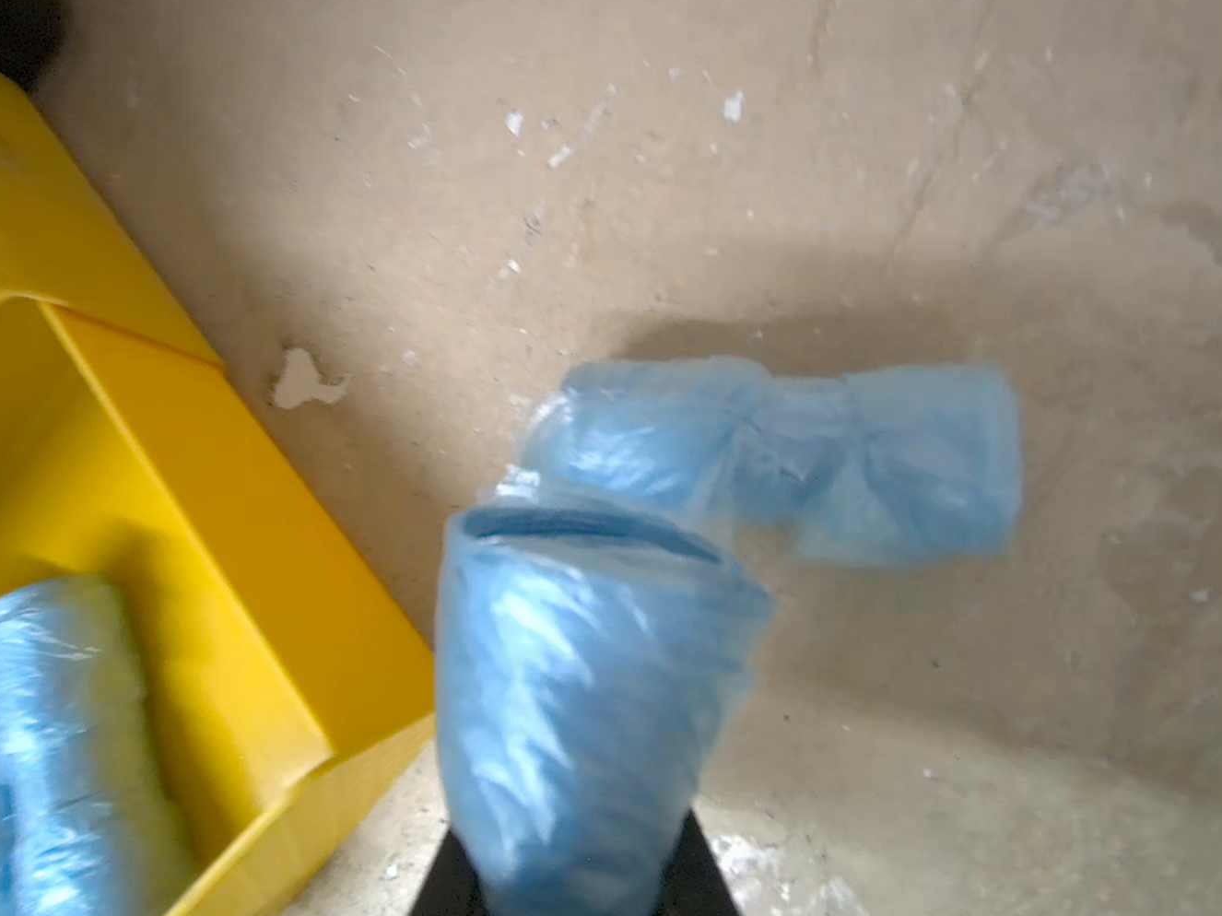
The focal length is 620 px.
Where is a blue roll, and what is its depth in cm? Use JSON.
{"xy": [554, 588], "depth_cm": 7.3}
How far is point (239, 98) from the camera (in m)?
0.25
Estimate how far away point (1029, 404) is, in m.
0.15
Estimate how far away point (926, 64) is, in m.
0.17
